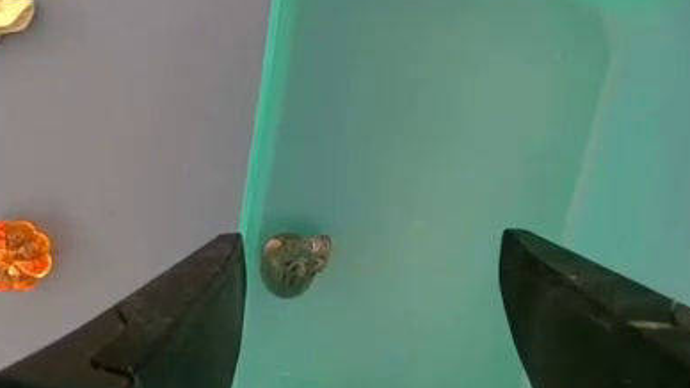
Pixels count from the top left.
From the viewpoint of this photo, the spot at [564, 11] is 194 mm away.
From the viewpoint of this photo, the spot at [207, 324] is 81 mm away.
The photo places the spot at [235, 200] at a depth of 194 mm.
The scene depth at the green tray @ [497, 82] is 197 mm.
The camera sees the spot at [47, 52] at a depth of 173 mm.
